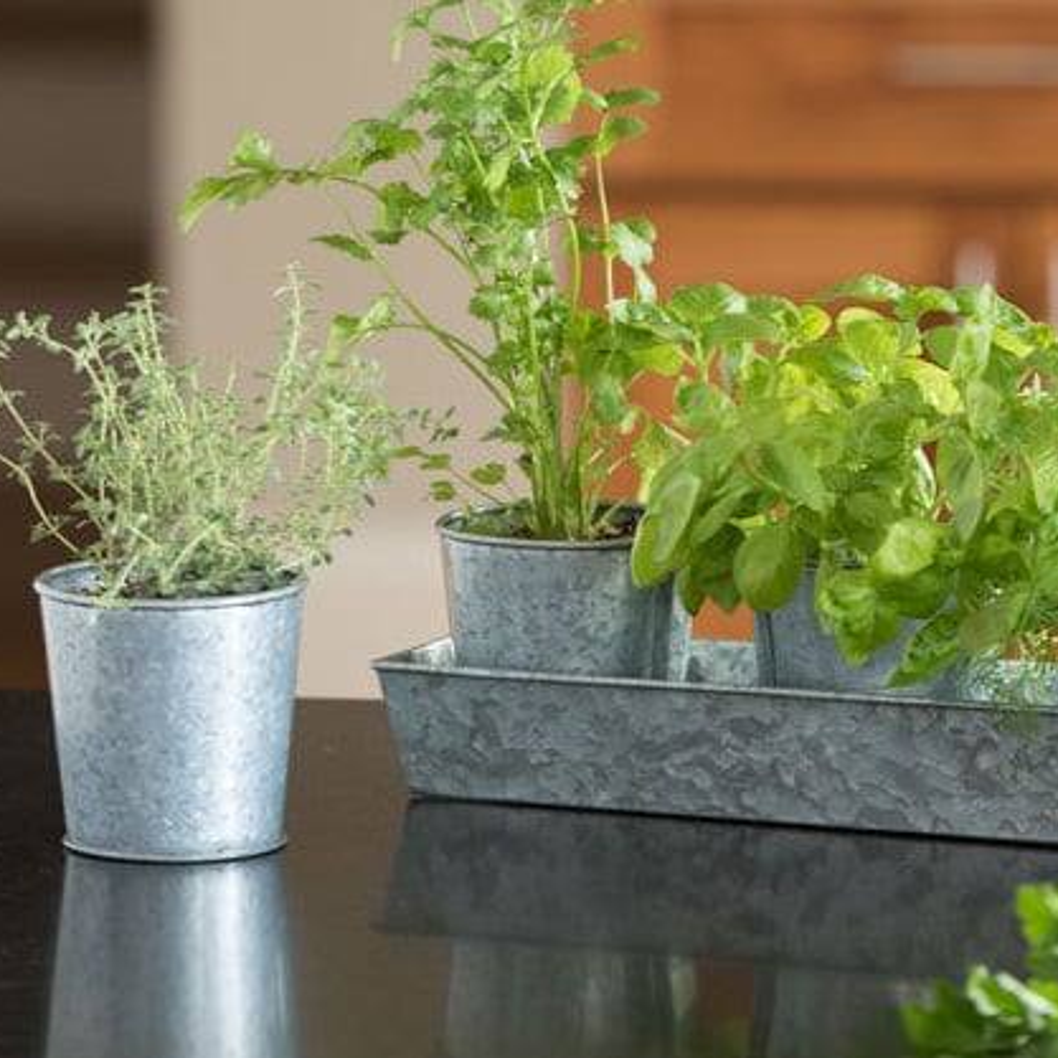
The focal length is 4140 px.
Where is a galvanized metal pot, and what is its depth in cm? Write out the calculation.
Location: (171, 719)
Edge pixels: (87, 567), (209, 858)
Size in pixels = sqrt((209 - 87)^2 + (858 - 567)^2) = 316 px
True size: about 13.3 cm
Depth = focal length * true size / size in pixels = 4140 * 13.3 / 316 = 174.2 cm
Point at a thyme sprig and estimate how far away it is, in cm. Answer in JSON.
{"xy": [186, 452], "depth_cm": 172.6}
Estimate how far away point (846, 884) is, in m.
1.73
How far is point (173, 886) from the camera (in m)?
1.72
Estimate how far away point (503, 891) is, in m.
1.73
